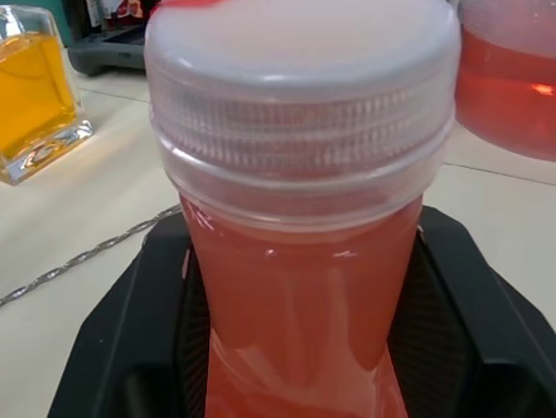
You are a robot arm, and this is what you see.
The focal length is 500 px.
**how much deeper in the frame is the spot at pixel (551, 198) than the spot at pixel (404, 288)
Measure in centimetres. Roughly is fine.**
25 centimeters

